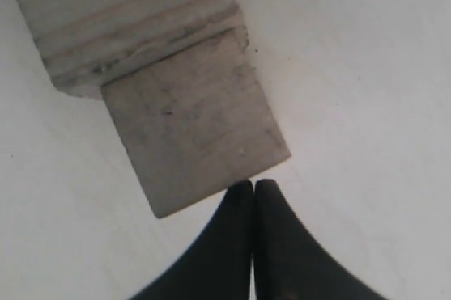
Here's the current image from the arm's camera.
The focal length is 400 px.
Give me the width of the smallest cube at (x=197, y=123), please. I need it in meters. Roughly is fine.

About 0.04 m.

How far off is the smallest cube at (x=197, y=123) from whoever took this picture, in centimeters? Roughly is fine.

About 10 cm.

